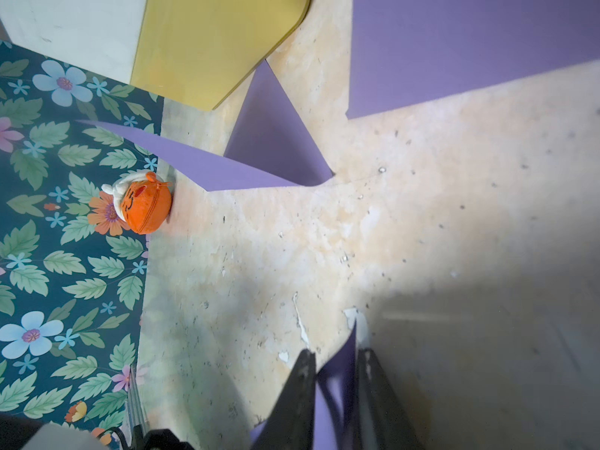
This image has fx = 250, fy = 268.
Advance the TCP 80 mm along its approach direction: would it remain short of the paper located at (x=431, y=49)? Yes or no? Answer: No.
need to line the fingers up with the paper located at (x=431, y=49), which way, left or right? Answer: right
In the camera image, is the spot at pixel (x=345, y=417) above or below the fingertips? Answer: Below.
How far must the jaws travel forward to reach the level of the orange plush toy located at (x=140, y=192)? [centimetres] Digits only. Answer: 31.0
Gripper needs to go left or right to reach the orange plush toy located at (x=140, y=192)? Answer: left
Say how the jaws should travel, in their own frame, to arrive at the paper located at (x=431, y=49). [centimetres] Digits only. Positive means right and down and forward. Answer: (3.8, -9.9, 4.9)
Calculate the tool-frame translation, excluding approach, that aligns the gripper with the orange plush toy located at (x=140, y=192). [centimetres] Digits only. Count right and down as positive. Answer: (-30.1, 5.5)
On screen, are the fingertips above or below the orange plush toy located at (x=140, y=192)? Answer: Below.
